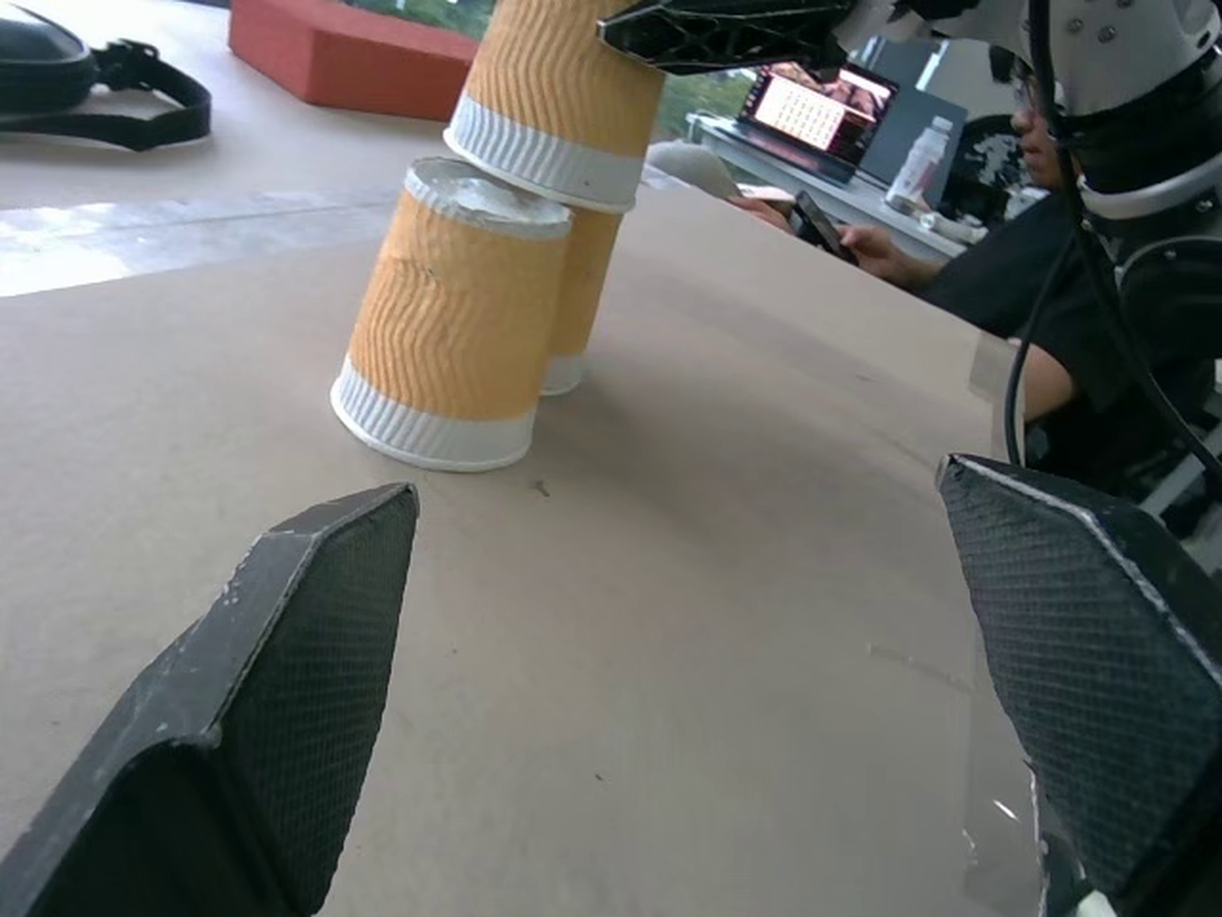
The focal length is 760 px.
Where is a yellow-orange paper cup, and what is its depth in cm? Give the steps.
Position in the image: (440, 381)
Endpoints: (414, 463), (511, 187)
Span in the image = sqrt((511 - 414)**2 + (463 - 187)**2) = 293 px
Actual span ~ 9.3 cm
Depth = focal length * actual span / span in the image = 760 * 9.3 / 293 = 24.1 cm
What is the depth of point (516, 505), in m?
0.24
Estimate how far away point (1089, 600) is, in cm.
6.8
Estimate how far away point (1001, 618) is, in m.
0.08
